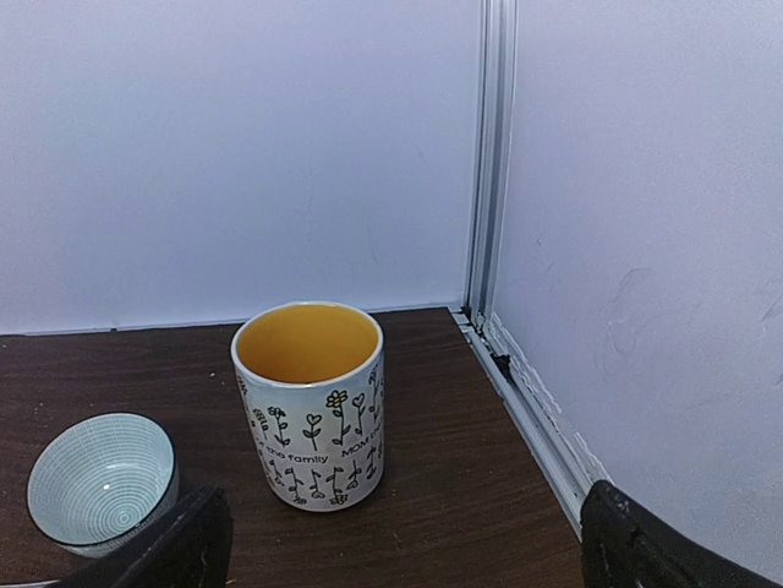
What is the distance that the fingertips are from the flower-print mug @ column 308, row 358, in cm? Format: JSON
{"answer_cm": 19.3}
